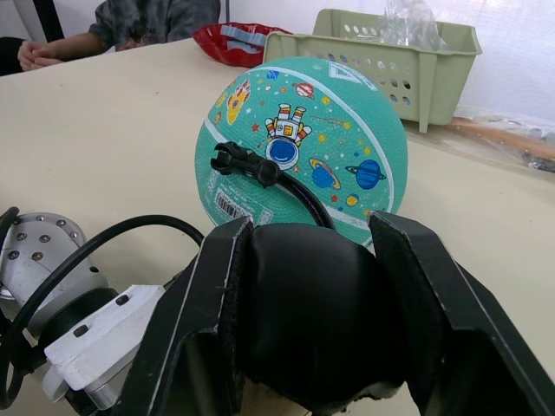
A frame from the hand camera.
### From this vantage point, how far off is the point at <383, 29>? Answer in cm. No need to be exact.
about 57 cm

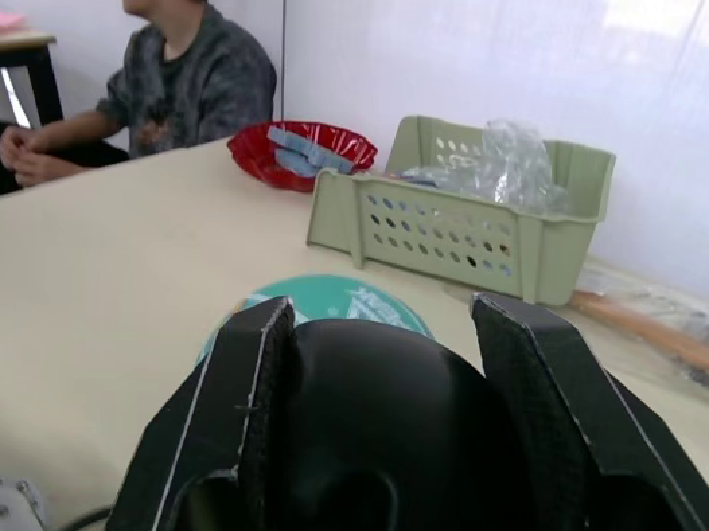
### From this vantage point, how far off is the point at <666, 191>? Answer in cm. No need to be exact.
about 68 cm

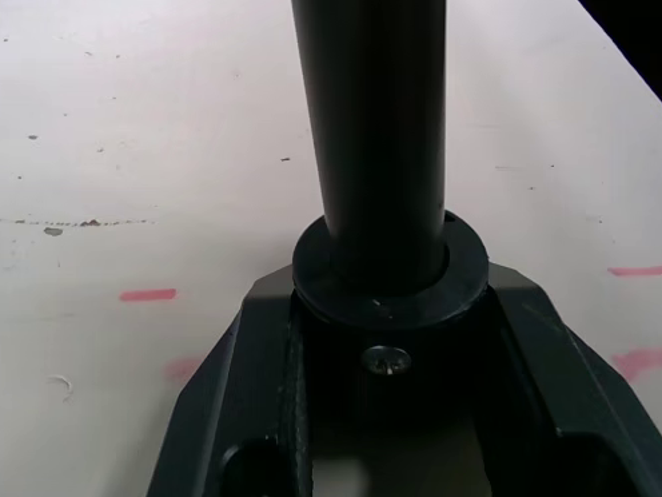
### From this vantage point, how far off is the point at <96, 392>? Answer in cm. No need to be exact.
about 10 cm

